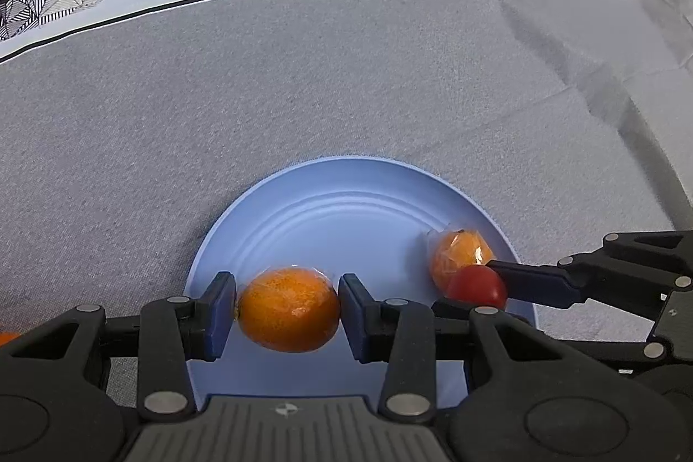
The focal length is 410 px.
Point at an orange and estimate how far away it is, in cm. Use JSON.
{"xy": [288, 318], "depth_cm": 13.4}
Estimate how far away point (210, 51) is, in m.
0.301
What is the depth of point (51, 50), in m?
0.280
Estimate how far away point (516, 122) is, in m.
0.321
